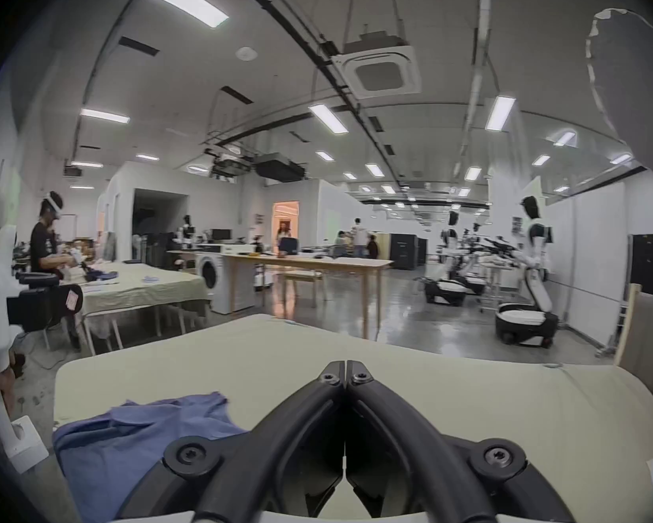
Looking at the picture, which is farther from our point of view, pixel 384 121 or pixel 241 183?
pixel 241 183

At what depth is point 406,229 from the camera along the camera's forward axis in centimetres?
740.3

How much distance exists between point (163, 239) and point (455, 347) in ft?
24.062

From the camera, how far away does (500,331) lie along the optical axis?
176.4cm

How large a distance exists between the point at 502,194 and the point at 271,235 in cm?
727.4

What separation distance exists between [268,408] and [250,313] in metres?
2.355

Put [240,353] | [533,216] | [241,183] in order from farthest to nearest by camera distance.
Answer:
[241,183] > [533,216] > [240,353]

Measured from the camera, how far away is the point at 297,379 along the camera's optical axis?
2.130 ft

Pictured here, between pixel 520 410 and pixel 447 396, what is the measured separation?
0.783 feet

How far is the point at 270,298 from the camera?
11.595 feet

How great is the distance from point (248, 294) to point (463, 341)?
2.617m

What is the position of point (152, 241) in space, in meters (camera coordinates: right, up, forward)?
(-5.112, 0.606, 5.332)

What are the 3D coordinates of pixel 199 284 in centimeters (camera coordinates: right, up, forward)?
(-114.8, -19.4, 181.8)

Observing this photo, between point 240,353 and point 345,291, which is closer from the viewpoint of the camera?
point 240,353

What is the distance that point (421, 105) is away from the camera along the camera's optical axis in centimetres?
482.7

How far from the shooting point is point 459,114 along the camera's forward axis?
4.674 m

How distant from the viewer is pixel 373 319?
8.770 ft

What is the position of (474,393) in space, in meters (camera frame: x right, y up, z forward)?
(0.450, -0.410, 0.511)

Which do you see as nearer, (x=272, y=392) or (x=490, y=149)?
(x=272, y=392)

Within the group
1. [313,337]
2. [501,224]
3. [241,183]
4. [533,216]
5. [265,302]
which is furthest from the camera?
[241,183]

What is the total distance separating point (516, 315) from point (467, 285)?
2.360 meters

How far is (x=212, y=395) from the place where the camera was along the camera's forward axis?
0.508m

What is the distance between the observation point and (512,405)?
0.405 m
